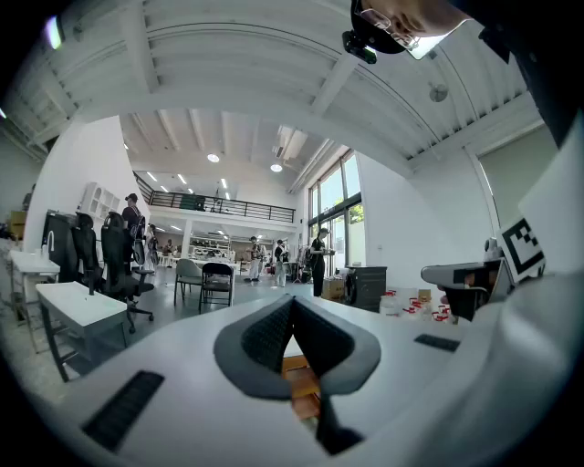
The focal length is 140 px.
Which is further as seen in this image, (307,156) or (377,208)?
(307,156)

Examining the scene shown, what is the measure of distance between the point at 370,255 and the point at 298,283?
10.174 feet

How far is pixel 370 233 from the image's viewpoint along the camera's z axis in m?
2.720

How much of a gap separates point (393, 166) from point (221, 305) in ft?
11.874

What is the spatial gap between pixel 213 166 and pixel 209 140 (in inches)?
48.79

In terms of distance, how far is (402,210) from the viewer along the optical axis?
6.699 ft

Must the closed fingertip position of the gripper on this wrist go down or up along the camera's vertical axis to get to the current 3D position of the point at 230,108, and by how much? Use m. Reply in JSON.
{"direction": "up", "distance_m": 1.285}

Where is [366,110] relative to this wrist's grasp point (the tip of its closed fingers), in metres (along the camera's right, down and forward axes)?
(0.865, -1.468, 1.084)

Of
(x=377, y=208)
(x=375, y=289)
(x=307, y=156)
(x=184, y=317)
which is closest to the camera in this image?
(x=184, y=317)

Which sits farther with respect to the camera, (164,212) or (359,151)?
(164,212)

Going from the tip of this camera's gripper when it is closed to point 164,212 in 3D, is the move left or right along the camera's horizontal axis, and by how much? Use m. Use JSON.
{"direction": "left", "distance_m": 5.498}

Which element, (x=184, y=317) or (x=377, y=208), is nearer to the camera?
(x=184, y=317)

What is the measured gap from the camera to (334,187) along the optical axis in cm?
482.8

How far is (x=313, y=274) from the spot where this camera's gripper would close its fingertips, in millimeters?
2888

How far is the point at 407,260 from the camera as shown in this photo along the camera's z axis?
187.7 centimetres

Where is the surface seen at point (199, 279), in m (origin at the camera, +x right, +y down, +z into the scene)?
(-1.473, 0.779, 1.878)

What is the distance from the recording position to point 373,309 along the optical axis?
66.27 inches

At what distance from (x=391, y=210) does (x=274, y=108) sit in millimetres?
2505

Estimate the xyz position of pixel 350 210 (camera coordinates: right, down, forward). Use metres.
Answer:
(1.742, -0.609, 3.883)

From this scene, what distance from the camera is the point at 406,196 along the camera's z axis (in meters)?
1.978

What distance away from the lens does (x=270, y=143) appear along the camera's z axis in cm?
514.5

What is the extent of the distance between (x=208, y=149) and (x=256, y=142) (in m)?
2.530

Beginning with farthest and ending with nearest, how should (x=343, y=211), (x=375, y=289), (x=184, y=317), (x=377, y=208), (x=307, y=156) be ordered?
(x=307, y=156), (x=343, y=211), (x=377, y=208), (x=375, y=289), (x=184, y=317)

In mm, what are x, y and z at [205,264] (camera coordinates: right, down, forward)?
(-1216, 484, 1724)

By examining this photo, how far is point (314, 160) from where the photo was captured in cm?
503.2

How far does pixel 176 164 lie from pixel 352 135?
290.05 inches

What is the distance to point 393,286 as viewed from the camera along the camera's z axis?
6.664ft
